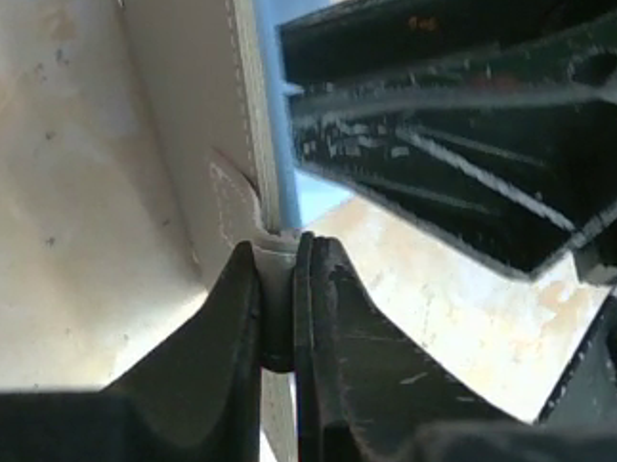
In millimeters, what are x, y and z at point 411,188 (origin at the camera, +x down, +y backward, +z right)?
(-11, -203, 25)

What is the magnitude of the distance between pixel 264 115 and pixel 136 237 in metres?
0.093

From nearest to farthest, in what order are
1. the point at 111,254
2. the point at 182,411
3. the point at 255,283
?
the point at 182,411 → the point at 255,283 → the point at 111,254

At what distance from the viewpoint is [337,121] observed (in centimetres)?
18.5

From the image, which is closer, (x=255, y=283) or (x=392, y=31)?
(x=255, y=283)

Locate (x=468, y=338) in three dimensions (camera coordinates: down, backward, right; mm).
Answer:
(45, -357, 68)

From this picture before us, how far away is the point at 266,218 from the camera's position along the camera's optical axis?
5.72 inches

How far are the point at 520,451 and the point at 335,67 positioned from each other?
17.6 cm

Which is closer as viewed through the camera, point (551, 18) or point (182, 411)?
point (182, 411)

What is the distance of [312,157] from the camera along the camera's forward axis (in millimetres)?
195

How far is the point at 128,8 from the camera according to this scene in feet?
0.664

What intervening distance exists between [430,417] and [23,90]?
14.7 centimetres

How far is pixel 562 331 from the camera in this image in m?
0.425

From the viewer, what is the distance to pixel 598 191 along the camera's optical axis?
7.25 inches

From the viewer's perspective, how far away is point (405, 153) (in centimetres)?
19.3

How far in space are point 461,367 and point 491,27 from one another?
19.1cm

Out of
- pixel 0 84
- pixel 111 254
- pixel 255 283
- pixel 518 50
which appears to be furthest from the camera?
pixel 111 254

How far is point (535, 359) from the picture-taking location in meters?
0.406

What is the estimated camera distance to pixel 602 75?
0.520 ft

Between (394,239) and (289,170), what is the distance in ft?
0.558

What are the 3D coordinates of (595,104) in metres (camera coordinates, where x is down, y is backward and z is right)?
(-0.028, -0.178, 0.062)

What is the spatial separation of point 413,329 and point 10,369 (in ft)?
0.554

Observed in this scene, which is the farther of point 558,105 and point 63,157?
point 63,157
